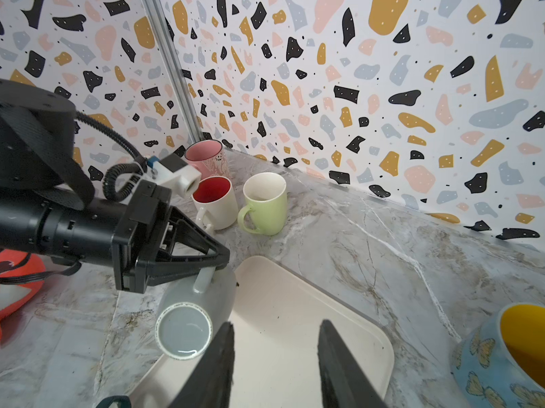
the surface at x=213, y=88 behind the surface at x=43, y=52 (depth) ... 18.0 cm
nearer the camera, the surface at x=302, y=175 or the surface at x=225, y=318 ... the surface at x=225, y=318
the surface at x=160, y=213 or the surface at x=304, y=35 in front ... the surface at x=160, y=213
